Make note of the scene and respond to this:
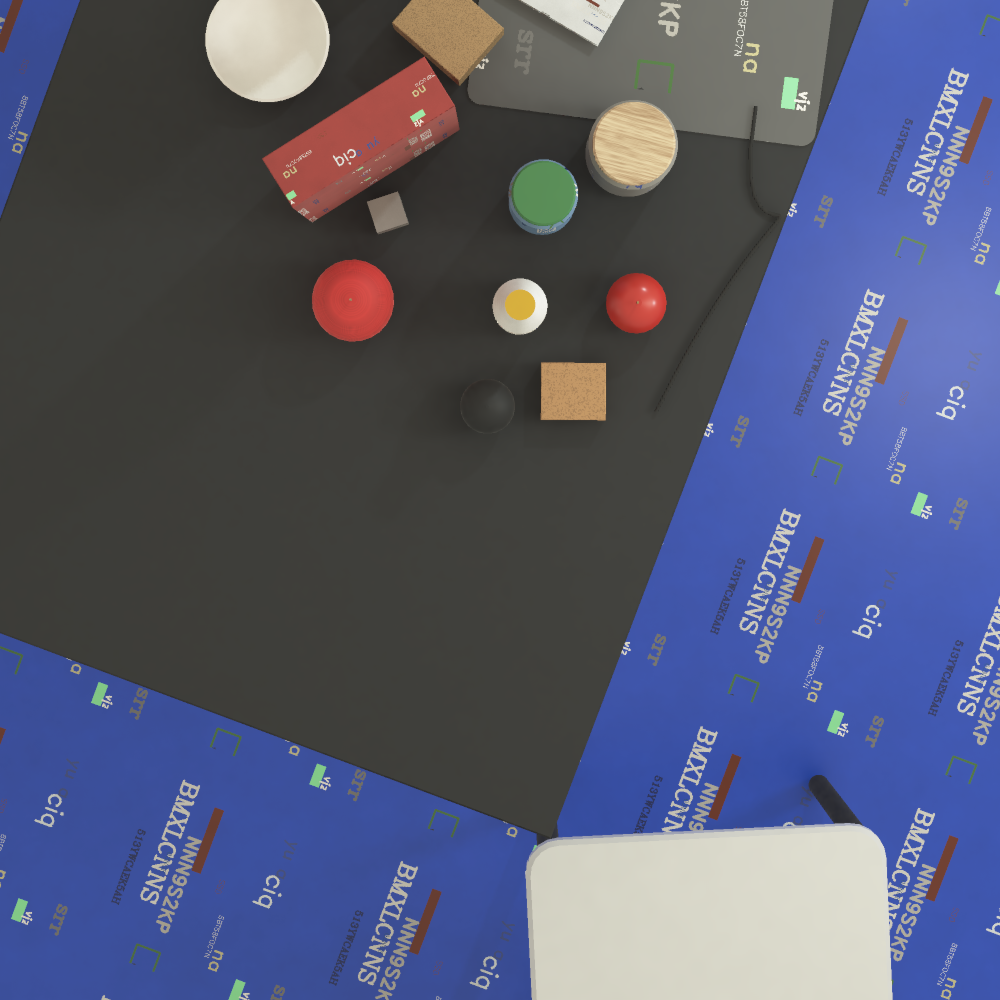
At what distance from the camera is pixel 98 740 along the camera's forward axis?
149.79 inches

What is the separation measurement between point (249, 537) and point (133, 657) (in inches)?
6.89

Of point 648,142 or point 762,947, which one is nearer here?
point 648,142

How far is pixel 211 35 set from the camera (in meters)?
2.82

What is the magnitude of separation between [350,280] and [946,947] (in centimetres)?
153.9

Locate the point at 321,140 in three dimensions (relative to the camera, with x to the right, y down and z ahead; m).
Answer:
(-0.168, -0.338, 2.591)

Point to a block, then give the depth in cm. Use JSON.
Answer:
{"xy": [388, 213], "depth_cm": 282.1}

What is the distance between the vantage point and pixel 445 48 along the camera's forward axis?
109.80 inches

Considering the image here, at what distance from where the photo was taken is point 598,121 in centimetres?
272.5

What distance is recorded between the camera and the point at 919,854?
12.498 feet

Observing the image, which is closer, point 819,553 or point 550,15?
point 550,15

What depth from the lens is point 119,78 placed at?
2848 millimetres

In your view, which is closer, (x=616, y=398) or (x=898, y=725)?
(x=616, y=398)

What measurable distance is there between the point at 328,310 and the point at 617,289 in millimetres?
295

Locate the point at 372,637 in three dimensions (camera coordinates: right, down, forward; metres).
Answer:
(-0.133, 0.144, 2.876)

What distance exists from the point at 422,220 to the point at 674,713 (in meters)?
1.16

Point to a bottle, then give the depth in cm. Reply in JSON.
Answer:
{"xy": [519, 306], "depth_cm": 270.0}

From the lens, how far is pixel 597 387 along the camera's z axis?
9.310 ft

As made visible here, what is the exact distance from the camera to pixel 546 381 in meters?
2.84
